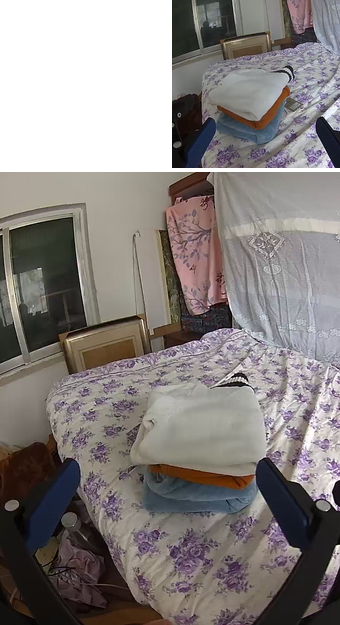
The z-distance from the camera to the black-and-white striped cuff at (288, 71) is 0.399 metres.
The depth of the paper tag at (293, 105) is 0.429 metres.
The spot at pixel (191, 78) sits 1.592 metres from the camera.
